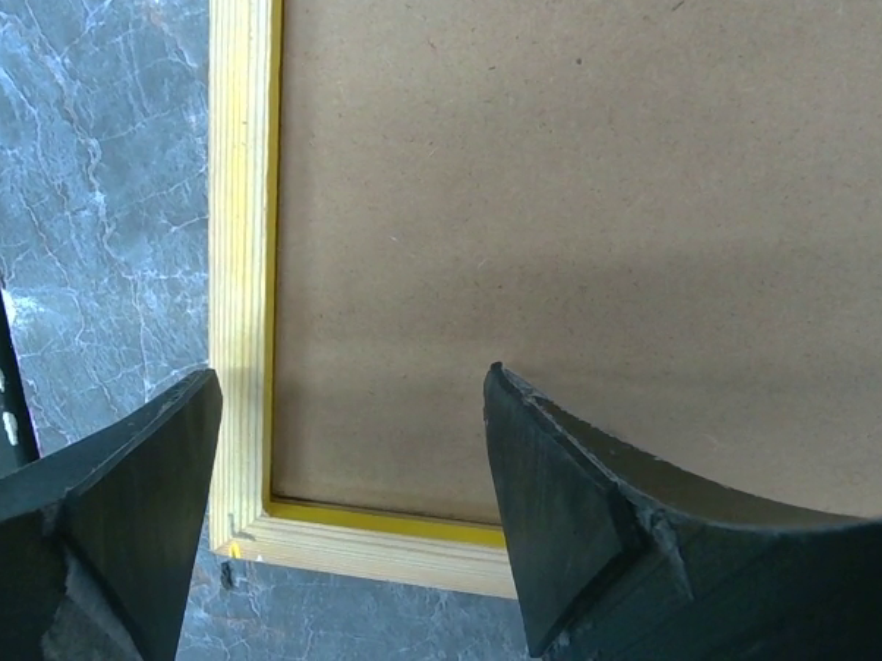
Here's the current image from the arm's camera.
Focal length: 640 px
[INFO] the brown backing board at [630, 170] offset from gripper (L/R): 64 mm right
